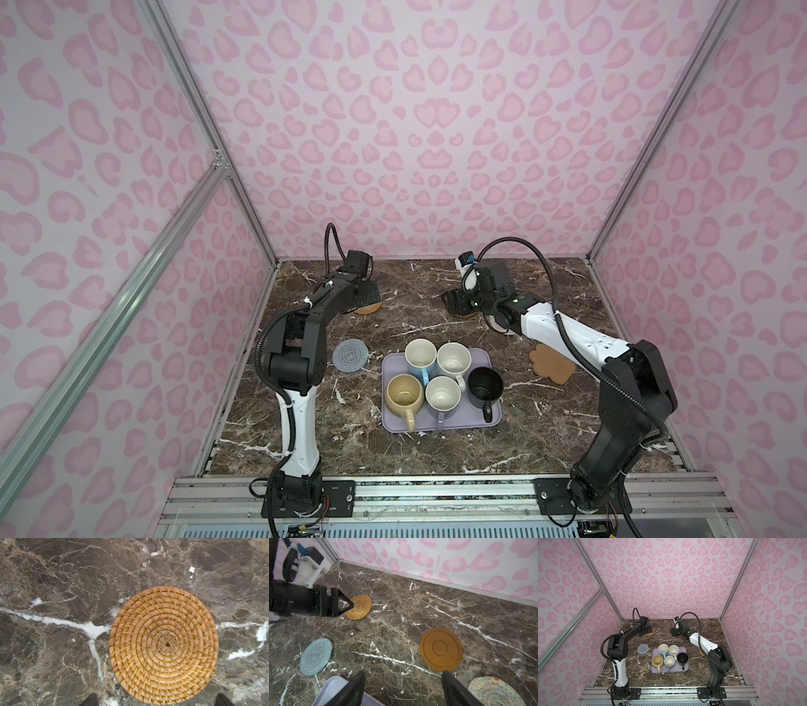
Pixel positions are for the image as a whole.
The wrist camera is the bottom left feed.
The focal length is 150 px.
Depth estimate for the orange coaster at pixel (163,646), please. Use inches. No need to be exact. Just the number.
=> 6
Find the depth of the table at pixel (41,554). Use inches. No need to be exact. Just the number.
=> 6
Check whether the distance from the camera to pixel (156,551) is below 2.7 inches.
=> No.
How far away from the viewer does pixel (193,545) sit, in inches? No need to be exact. Just the number.
=> 6
Taking 3.1 inches as the threshold, is pixel (78,632) beyond it from the camera?
=> Yes.
